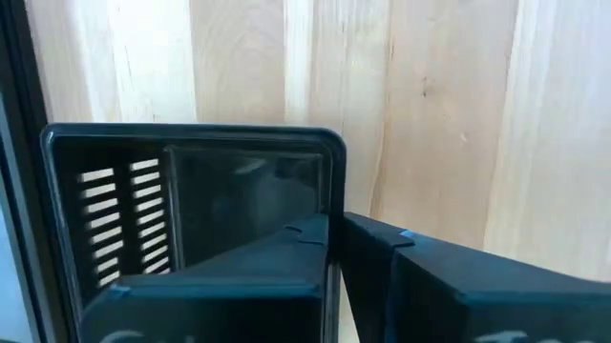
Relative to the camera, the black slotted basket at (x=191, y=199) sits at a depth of 16.0 cm.
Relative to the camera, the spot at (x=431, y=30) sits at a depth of 13.0 cm.
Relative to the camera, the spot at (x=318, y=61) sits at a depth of 14.3 cm.
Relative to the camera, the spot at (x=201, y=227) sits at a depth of 16.2 cm.
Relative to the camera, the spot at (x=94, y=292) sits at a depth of 13.7 cm.
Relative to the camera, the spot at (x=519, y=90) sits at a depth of 12.6 cm.
